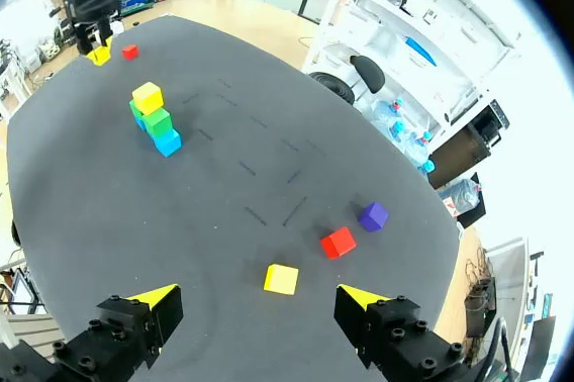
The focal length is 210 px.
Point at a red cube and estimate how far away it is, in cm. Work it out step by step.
Location: (339, 243)
Opposite edges: (332, 232), (344, 255)
Size in the image = sqrt((344 - 332)**2 + (255 - 232)**2) = 26 px
Real size ~ 3.3 cm
Distance = focal length * real size / size in the image = 210 * 3.3 / 26 = 26.7 cm
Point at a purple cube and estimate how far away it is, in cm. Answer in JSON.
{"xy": [373, 216], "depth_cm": 28.3}
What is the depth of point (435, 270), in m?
0.32
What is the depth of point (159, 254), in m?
0.24
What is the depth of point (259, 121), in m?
0.34
